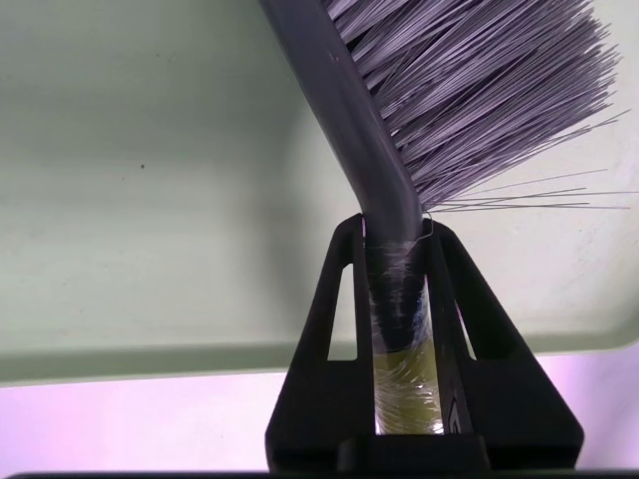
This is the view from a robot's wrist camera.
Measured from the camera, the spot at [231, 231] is 7.2 inches away.
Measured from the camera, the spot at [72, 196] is 6.5 inches away.
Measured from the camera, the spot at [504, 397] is 2.9 inches away.
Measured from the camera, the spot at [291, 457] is 2.7 inches away.
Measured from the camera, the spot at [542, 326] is 9.6 inches away.
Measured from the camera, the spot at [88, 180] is 6.5 inches away.
